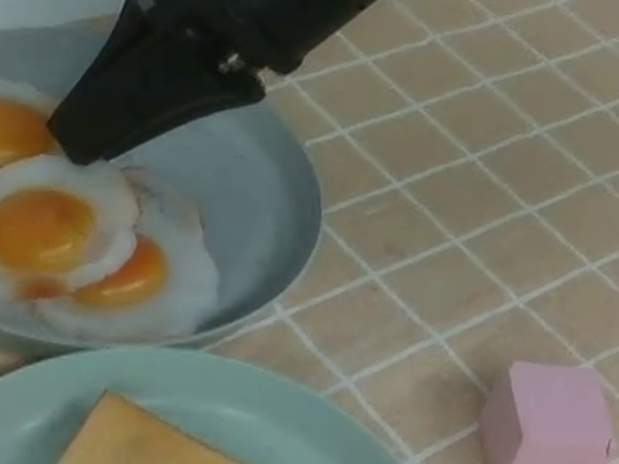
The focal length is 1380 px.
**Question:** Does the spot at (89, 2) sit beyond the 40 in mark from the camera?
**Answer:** No

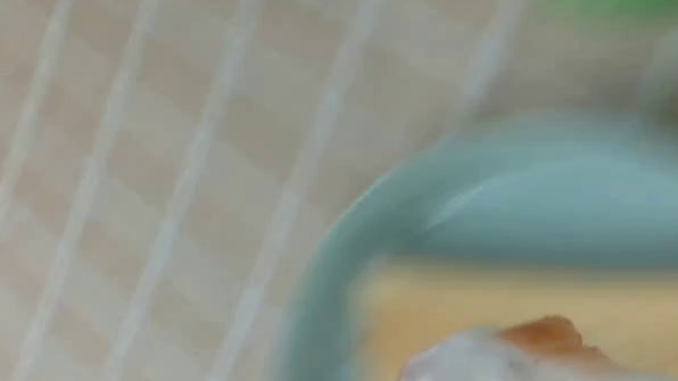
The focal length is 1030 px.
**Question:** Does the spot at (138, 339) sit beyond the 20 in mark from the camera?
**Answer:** No

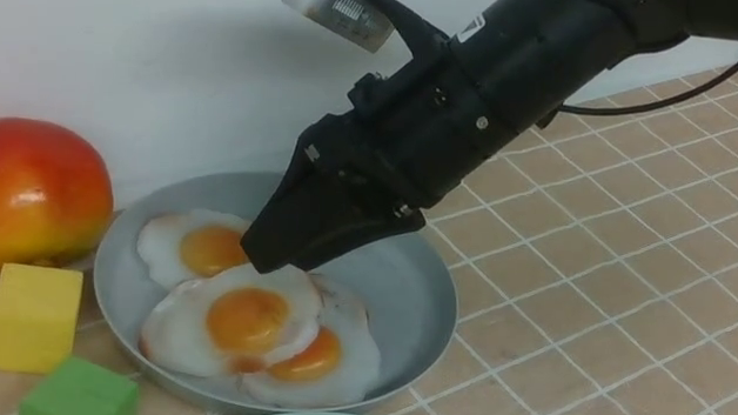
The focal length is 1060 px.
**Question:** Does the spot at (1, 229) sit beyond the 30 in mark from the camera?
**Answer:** No

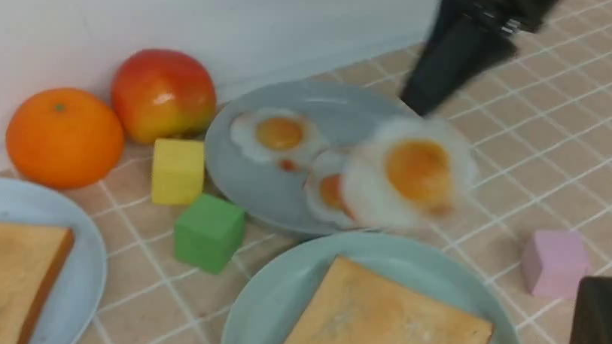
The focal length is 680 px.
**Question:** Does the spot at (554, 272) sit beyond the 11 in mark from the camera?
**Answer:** Yes

